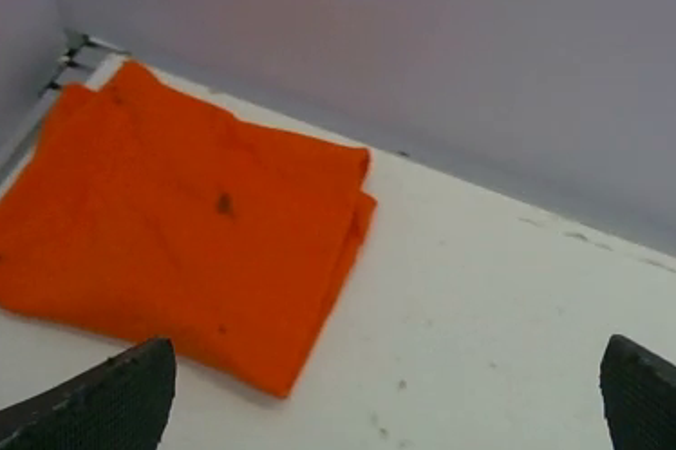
What's the horizontal offset of the cloth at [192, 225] from the tool tip in this view?

Approximately 0.144 m to the left.

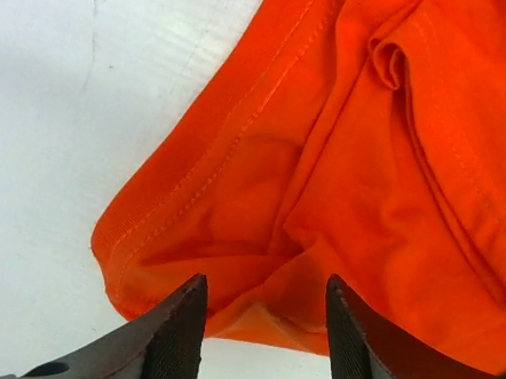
What's the horizontal offset of the cloth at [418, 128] from the tool tip in this view?

Approximately 0.059 m to the right.

